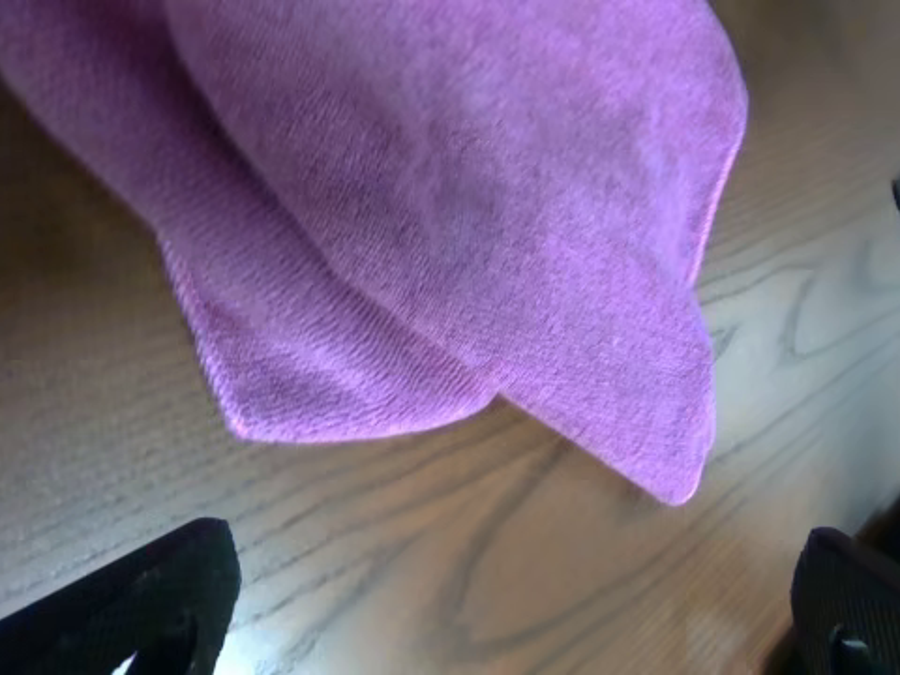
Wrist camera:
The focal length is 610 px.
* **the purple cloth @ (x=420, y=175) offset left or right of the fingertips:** Left: 2.5 centimeters
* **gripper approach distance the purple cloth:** 10.4 centimeters
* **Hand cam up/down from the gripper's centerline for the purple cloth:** Up
